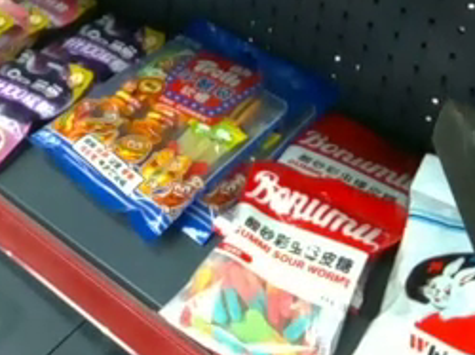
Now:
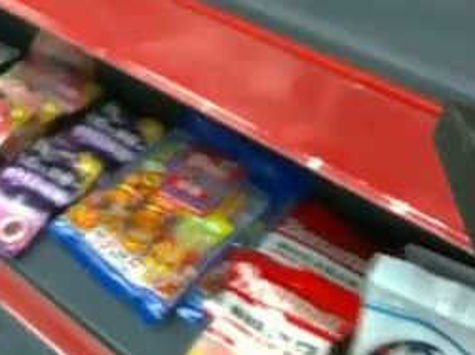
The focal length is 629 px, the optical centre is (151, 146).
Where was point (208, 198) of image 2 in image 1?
[216, 104]
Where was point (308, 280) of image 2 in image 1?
[337, 189]
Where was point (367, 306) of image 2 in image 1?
[411, 216]
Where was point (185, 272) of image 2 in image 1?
[190, 182]
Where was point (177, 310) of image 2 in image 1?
[181, 227]
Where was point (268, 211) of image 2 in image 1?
[287, 122]
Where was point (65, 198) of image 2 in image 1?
[51, 110]
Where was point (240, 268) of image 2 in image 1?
[255, 178]
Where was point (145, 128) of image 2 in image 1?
[144, 38]
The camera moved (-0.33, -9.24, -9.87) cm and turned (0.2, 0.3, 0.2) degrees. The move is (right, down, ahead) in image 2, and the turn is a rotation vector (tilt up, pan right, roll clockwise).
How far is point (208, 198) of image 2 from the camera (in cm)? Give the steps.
In image 1: (216, 104)
Lens distortion: small
With the camera's turn undone = (216, 104) rotated by (-0.2, -0.3, -0.2) degrees = (213, 106)
Shift in y = 106 - 198 = -92 px
Pixels from centre = 106 - 146 = -40 px
Depth = (focal length × move down - pixels from centre × move ahead) / shift = (629 × (-9.24) - (-40) × (-9.87)) / (-92) = (-5811.96 - 394.8) / (-92) = -6206.76 / (-92) = 67.5 cm
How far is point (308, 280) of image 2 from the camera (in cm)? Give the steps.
In image 1: (337, 189)
Lens distortion: small
With the camera's turn undone = (337, 189) rotated by (-0.2, -0.3, -0.2) degrees = (334, 190)
Shift in y = 190 - 280 = -90 px
Pixels from centre = 190 - 146 = 44 px
Depth = (focal length × move down - pixels from centre × move ahead) / shift = (629 × (-9.24) - 44 × (-9.87)) / (-90) = (-5811.96 - (-434.28)) / (-90) = -5377.68 / (-90) = 59.8 cm
